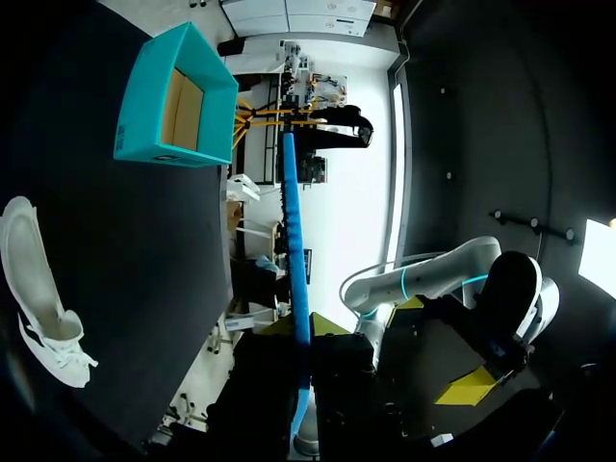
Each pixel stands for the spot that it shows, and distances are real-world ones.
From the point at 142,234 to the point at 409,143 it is 3.18m.
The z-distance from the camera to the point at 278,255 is 2.85m.
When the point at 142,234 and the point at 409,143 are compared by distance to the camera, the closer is the point at 142,234.
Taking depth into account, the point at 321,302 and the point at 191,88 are 3.54m apart.
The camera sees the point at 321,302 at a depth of 3.50m.
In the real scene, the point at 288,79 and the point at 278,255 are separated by 2.57m, point to point.
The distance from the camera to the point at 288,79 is 2.25m.
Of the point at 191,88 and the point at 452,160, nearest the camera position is the point at 191,88.
